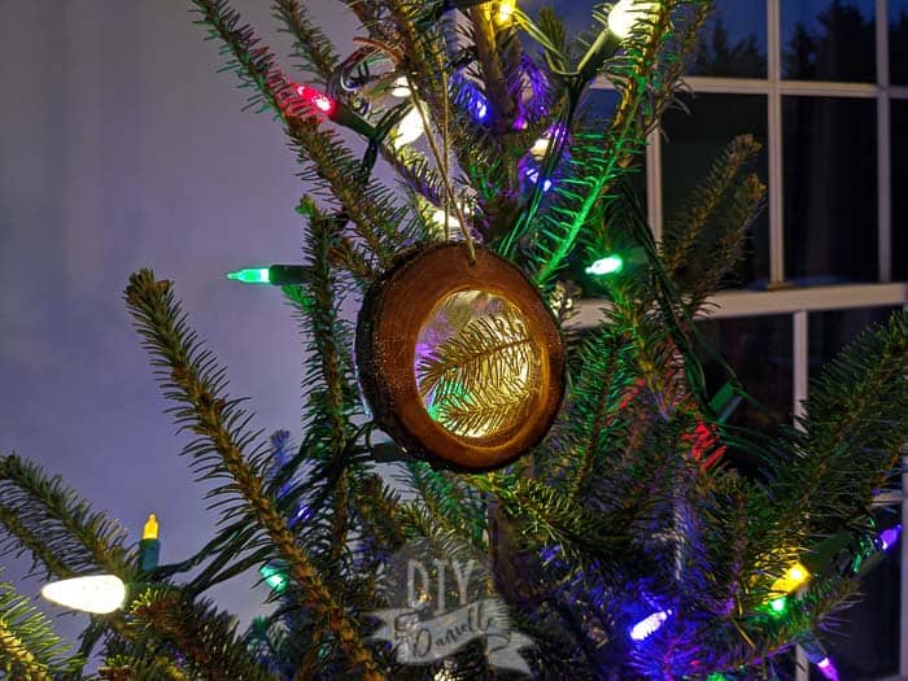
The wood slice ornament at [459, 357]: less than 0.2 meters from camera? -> No.
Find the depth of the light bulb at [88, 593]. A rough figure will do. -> 0.42 meters.
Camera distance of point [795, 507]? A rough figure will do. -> 0.47 meters.
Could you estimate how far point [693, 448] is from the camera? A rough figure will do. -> 0.53 meters.
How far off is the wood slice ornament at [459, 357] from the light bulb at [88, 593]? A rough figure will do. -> 0.15 meters.
